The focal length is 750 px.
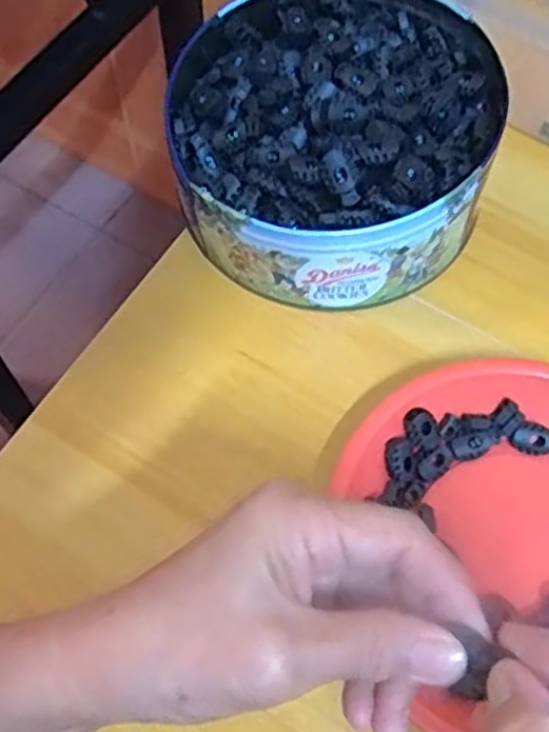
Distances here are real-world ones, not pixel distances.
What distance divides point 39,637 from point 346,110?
0.968 feet

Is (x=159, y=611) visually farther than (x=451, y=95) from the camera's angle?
No

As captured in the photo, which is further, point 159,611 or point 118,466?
point 118,466

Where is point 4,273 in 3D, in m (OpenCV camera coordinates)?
(-0.398, -0.136, 1.118)

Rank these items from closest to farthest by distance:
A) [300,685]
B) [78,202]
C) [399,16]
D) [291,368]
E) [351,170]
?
1. [300,685]
2. [351,170]
3. [291,368]
4. [399,16]
5. [78,202]

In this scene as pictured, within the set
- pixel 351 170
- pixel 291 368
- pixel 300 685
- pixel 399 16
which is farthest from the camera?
pixel 399 16

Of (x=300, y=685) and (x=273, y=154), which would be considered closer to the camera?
(x=300, y=685)

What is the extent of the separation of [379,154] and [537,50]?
0.716 feet

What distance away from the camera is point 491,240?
0.461m

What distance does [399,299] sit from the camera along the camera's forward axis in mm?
444

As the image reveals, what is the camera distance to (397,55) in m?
0.459

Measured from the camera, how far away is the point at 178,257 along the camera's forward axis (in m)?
0.447

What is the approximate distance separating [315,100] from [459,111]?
87mm

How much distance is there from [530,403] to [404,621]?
0.657 ft

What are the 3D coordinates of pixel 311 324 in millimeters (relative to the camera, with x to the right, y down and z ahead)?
(22, -24, 436)

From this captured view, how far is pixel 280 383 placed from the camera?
0.422 m

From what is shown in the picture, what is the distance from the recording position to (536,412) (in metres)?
0.399

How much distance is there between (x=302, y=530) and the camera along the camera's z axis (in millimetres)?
231

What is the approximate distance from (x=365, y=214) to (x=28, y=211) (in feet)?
2.953

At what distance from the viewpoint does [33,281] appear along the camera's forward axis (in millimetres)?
1134

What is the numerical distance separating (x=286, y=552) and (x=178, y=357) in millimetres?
211

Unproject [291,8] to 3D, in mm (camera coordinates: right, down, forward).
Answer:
(10, -217, 465)

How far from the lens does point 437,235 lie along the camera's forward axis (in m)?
0.408
